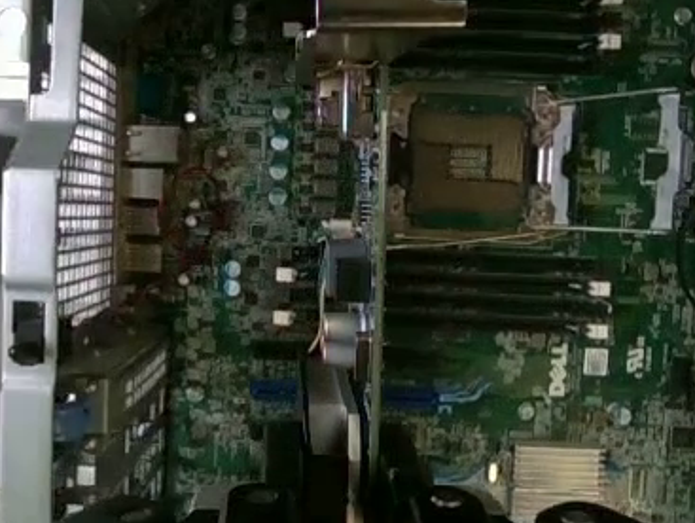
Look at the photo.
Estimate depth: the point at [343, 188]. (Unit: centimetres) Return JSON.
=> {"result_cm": 36.5}
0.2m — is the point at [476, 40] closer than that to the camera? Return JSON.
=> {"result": false}
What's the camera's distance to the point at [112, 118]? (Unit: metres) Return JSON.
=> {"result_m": 0.321}
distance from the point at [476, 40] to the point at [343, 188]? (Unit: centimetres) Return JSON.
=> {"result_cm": 9.5}
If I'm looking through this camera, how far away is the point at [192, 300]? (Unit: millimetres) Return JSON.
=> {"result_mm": 369}
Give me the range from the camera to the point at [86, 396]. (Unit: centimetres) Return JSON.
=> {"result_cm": 25.9}
